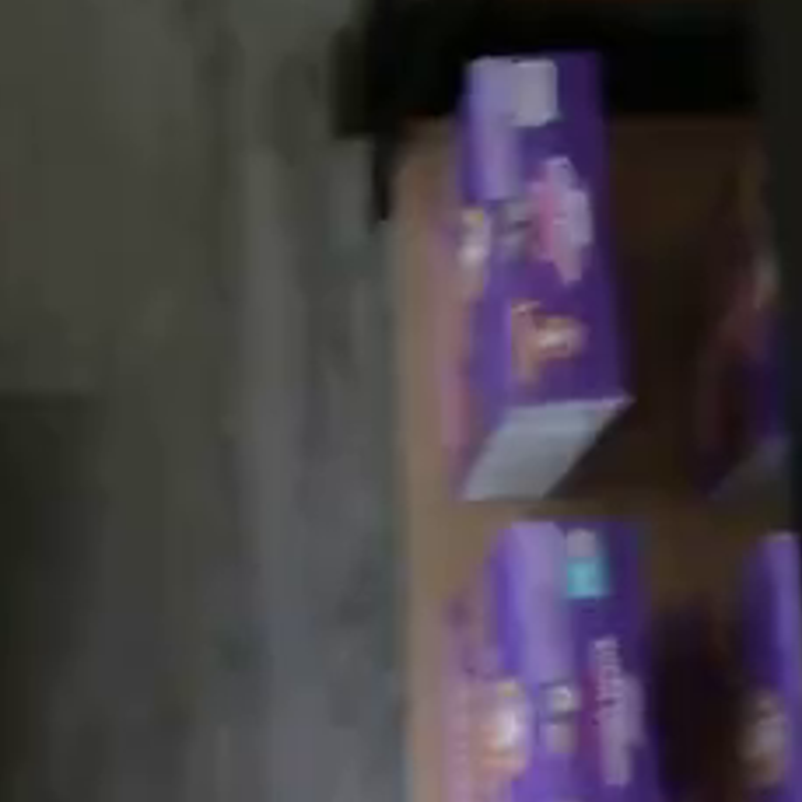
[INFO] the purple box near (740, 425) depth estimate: 88.7 centimetres
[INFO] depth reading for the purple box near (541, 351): 78.5 centimetres
